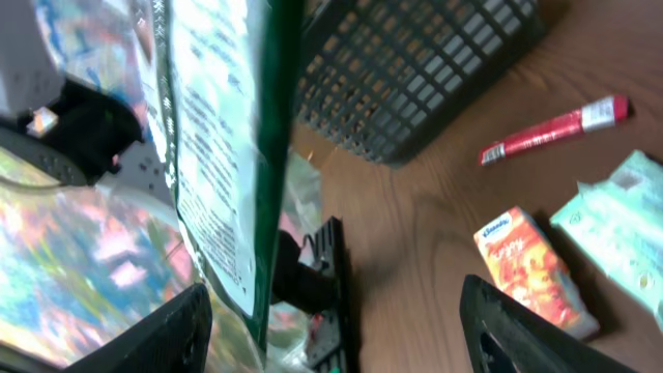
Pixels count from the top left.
Would you say the spot at pixel (91,165) or the spot at pixel (99,219) is farther from the camera?
A. the spot at pixel (91,165)
B. the spot at pixel (99,219)
Answer:
B. the spot at pixel (99,219)
Estimate depth: the spot at pixel (351,343).
A. 43.7 cm
B. 242.3 cm
C. 77.3 cm
D. 136.9 cm
Answer:
A. 43.7 cm
Which is nearer to the camera, would you say: the spot at pixel (383,41) or the spot at pixel (476,303)?
A. the spot at pixel (383,41)
B. the spot at pixel (476,303)
Answer:
B. the spot at pixel (476,303)
In this picture, how far from the camera is the spot at pixel (368,46)?
A. 47.1 cm
B. 30.6 cm
Answer:
A. 47.1 cm
How far off is the spot at pixel (435,253) from whoever took this picture?
A. 41.4 cm
B. 75.7 cm
Answer:
A. 41.4 cm
What is the true 3D distance from the spot at pixel (476,303) to the spot at pixel (99,219)?
A. 205.4 cm
B. 131.6 cm
C. 84.4 cm
Answer:
B. 131.6 cm
In the actual world, the spot at pixel (435,253) is how far from the spot at pixel (91,165)?
A. 39.2 cm
B. 10.6 cm
C. 20.4 cm
Answer:
A. 39.2 cm
how far away is the spot at pixel (368,46) from the spot at pixel (383,41)
Answer in centimeters.
Answer:
2.2 cm
